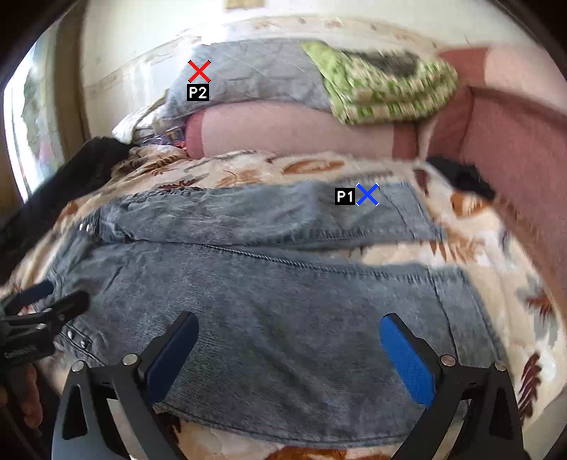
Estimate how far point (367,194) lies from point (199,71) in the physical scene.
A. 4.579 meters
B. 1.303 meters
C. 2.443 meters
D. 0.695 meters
D.
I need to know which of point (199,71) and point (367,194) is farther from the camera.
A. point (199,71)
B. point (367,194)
A.
